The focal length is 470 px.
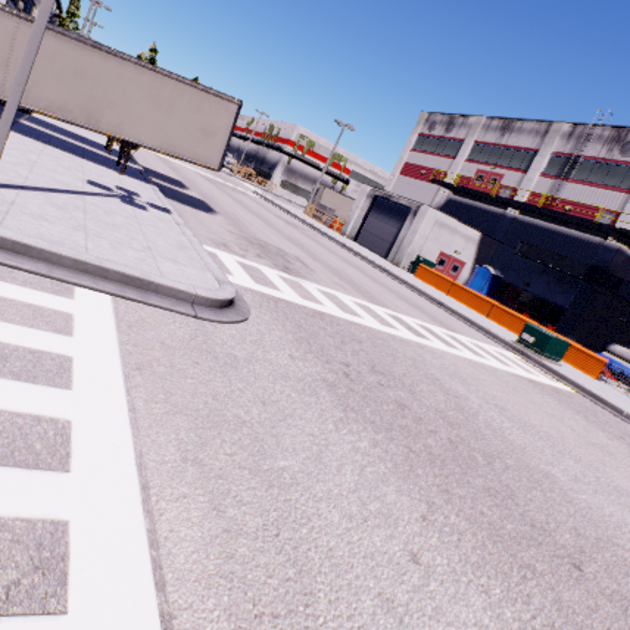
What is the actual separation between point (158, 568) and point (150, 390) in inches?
82.3

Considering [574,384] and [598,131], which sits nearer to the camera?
[574,384]

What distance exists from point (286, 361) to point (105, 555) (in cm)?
471

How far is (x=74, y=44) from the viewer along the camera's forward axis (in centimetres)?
1364

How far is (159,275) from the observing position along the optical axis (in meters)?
7.56

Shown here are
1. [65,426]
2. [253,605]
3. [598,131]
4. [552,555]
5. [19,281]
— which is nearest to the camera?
[253,605]

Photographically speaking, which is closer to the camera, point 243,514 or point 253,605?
point 253,605

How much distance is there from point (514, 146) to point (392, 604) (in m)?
41.9

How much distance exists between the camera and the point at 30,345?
4.60 metres

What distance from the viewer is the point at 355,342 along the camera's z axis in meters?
10.7

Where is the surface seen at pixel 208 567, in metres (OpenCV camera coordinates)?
(-0.75, 1.68, 3.39)

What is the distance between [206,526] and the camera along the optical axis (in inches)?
146

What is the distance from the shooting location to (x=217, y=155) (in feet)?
56.7

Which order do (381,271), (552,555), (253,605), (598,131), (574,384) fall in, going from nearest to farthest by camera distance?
(253,605) → (552,555) → (574,384) → (381,271) → (598,131)

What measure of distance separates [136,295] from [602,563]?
6.96 meters

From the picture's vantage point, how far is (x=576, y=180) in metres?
34.5

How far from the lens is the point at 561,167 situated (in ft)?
117

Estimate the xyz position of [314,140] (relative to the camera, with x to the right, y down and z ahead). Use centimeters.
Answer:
(-30, -2806, 7232)

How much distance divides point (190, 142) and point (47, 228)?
1076cm

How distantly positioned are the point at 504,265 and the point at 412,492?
115 feet

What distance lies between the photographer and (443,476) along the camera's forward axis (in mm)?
6570

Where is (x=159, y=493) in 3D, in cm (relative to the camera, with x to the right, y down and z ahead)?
(-122, 135, 375)

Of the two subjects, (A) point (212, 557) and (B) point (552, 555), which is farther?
(B) point (552, 555)
